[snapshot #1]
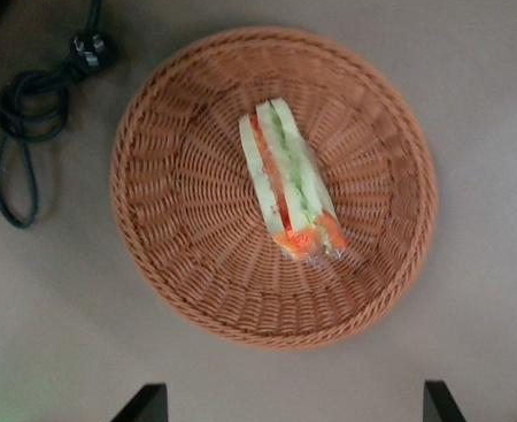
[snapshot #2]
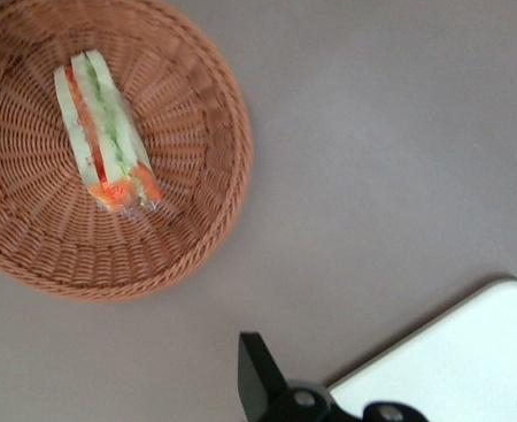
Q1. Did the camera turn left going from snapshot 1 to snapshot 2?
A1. no

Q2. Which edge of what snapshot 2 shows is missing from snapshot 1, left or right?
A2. right

